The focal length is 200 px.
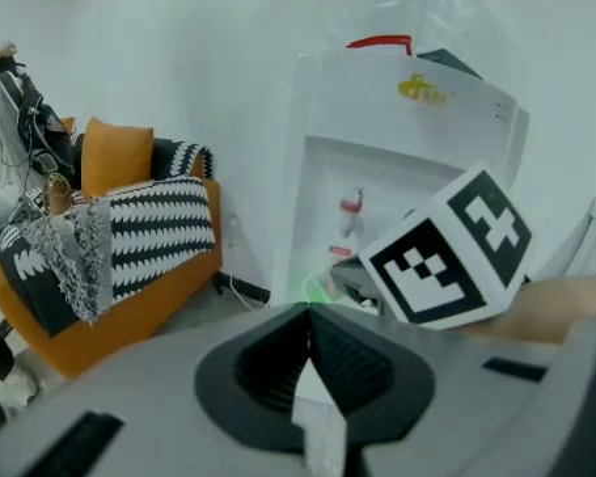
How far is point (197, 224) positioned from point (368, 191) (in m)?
0.47

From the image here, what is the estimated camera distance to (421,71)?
133 millimetres

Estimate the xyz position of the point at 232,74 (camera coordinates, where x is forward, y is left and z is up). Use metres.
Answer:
(0.459, 0.209, 0.487)

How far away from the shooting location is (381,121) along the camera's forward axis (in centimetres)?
17.1

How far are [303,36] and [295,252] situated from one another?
54.6cm

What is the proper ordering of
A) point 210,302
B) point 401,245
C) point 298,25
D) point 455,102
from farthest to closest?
point 210,302 → point 298,25 → point 455,102 → point 401,245

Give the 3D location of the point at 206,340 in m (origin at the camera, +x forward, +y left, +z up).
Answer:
(0.067, 0.033, -0.038)

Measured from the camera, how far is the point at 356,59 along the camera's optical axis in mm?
147

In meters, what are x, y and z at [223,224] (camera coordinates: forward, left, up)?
(0.731, 0.284, 0.048)

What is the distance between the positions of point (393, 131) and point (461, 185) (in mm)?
127

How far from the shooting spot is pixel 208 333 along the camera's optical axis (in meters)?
0.07

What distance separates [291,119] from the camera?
200 millimetres

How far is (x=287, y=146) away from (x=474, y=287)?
0.22 meters

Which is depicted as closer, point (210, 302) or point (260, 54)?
point (260, 54)

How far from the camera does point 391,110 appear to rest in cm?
16.2

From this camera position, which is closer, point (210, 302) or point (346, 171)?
point (346, 171)

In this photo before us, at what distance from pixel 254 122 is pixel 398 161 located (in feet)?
1.52

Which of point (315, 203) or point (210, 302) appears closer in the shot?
point (315, 203)

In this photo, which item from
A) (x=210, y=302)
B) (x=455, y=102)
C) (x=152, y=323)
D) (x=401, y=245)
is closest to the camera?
(x=401, y=245)

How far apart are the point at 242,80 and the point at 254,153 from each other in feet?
0.75

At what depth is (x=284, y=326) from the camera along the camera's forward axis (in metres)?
0.09

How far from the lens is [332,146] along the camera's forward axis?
22.3 cm

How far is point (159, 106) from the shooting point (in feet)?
1.94
